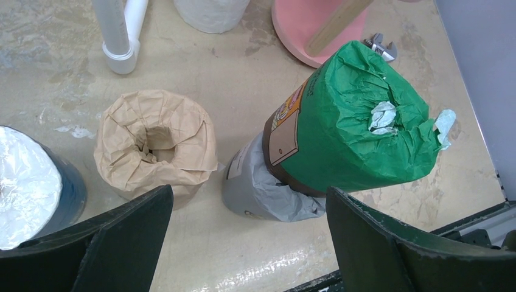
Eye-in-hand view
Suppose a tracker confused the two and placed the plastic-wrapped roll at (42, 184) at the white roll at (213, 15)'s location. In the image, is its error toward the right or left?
Right

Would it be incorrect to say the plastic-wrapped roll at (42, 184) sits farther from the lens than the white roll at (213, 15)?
Yes

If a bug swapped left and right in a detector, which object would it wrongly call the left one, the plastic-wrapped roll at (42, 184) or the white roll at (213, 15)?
The white roll

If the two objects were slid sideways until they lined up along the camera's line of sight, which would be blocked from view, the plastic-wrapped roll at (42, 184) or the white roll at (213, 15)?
The white roll

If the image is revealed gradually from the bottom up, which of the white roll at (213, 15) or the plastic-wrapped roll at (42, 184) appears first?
The plastic-wrapped roll

